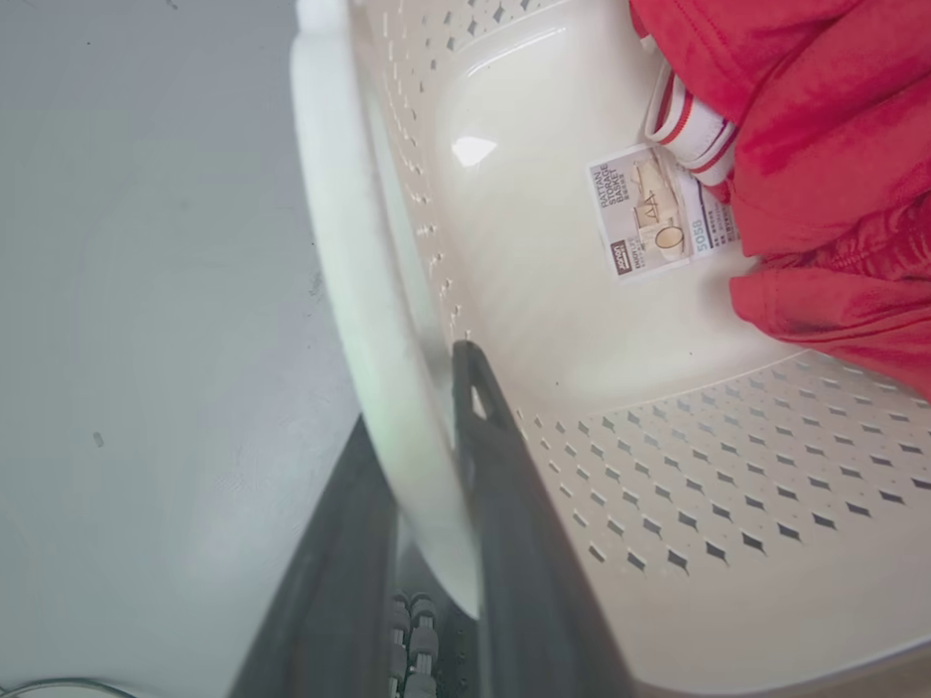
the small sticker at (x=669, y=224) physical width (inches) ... 2.4
